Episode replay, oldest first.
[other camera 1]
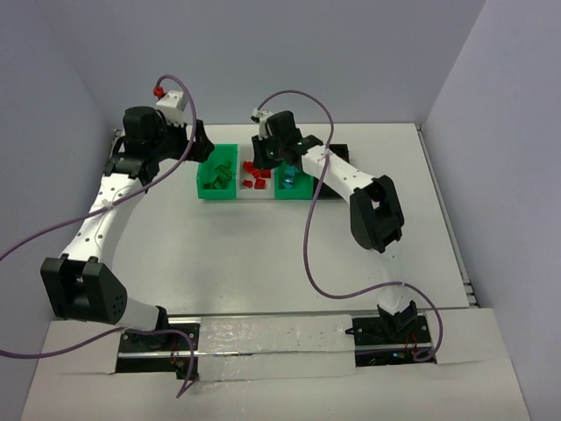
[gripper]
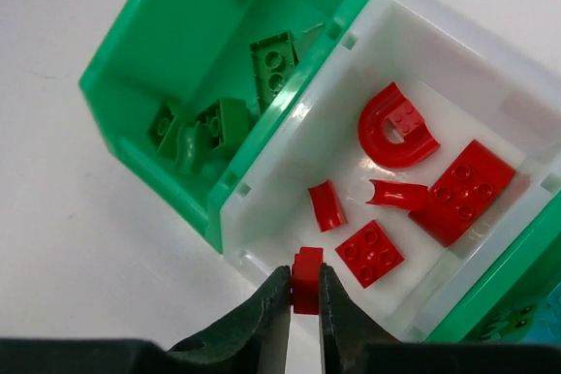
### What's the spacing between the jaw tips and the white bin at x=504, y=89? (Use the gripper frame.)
12.7cm.

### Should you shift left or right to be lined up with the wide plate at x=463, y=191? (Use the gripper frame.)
Right.

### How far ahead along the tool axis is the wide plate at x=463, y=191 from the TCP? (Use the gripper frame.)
7.9cm.

